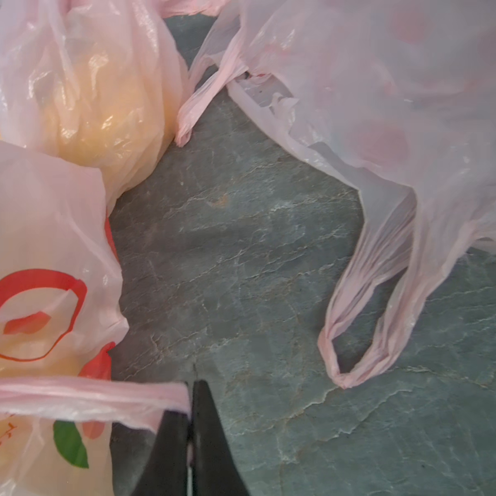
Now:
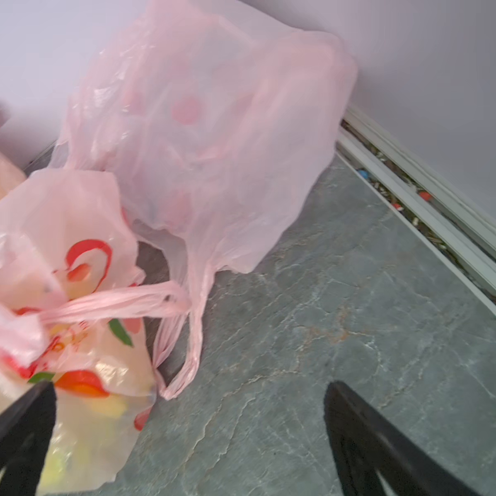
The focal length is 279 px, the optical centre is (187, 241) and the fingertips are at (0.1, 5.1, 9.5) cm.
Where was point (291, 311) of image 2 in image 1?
out of view
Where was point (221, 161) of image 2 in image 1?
[465, 100]
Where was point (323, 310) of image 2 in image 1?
out of view
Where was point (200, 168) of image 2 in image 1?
[424, 103]
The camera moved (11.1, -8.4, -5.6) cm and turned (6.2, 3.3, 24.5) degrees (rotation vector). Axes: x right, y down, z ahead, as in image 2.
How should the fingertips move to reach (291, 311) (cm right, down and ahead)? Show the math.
Same point in image 1: out of view, so can't triangulate
Depth ≈ 25.7 cm
Right of the camera ≈ 9.7 cm
Down from the camera ≈ 6.0 cm
From the fingertips = (right, down, depth) - fingertips = (9.7, 6.0, 25.7) - (0.1, 5.1, 9.5) = (9.6, 0.9, 16.2) cm
Between the fingers? no
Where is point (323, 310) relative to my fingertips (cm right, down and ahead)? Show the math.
Same point in image 1: out of view, so can't triangulate
Depth ≈ 24.9 cm
Right of the camera ≈ 12.2 cm
Down from the camera ≈ 5.8 cm
From the fingertips = (right, down, depth) - fingertips = (12.2, 5.8, 24.9) - (0.1, 5.1, 9.5) = (12.1, 0.7, 15.4) cm
Between the fingers? no
